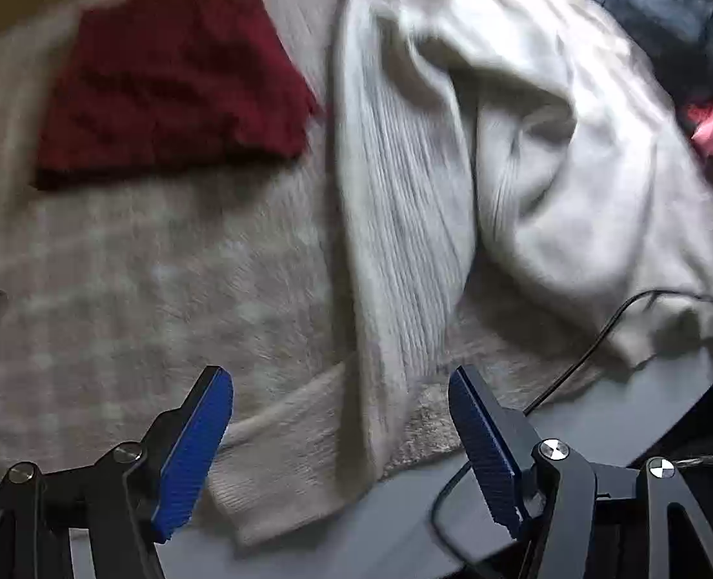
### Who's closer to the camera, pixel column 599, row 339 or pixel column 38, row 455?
pixel column 38, row 455

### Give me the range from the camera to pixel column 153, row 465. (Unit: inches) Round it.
roughly 3 inches

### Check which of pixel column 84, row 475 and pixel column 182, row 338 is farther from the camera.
pixel column 182, row 338

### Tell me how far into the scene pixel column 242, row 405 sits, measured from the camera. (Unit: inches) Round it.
roughly 9 inches

